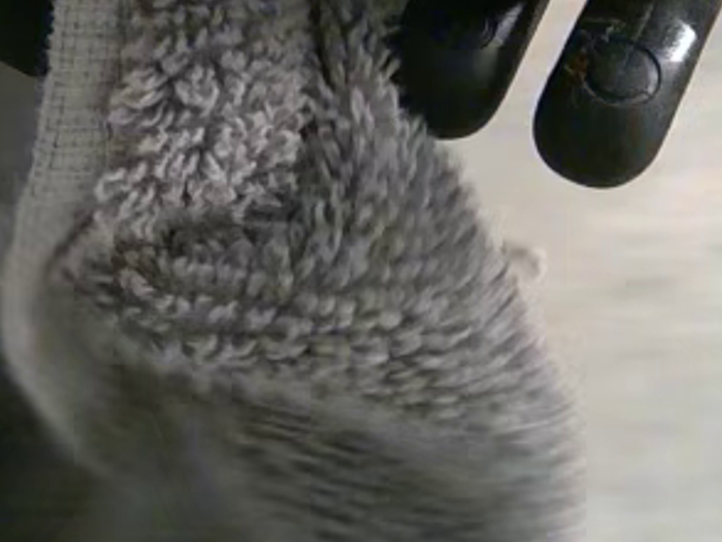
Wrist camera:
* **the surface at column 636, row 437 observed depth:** 65.4 cm
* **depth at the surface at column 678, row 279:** 70.0 cm
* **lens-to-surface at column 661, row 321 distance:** 68.6 cm
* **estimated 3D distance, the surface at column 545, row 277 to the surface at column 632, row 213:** 9.0 cm
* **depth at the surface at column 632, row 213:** 70.5 cm
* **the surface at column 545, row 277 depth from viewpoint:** 66.9 cm
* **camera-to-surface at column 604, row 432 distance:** 64.8 cm
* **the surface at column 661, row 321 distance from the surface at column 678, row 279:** 3.6 cm
